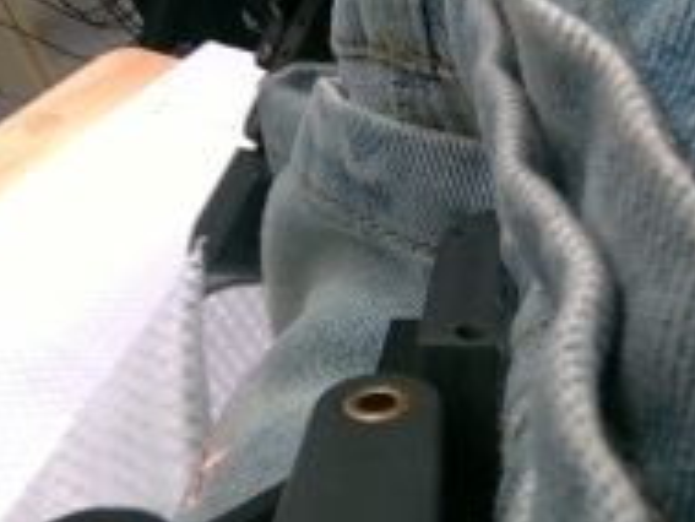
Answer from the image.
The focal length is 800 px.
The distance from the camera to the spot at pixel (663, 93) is 6.7cm.
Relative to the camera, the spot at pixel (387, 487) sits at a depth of 6.8cm.
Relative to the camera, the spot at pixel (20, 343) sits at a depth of 43.8cm.
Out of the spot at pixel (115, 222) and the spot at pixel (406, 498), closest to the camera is the spot at pixel (406, 498).
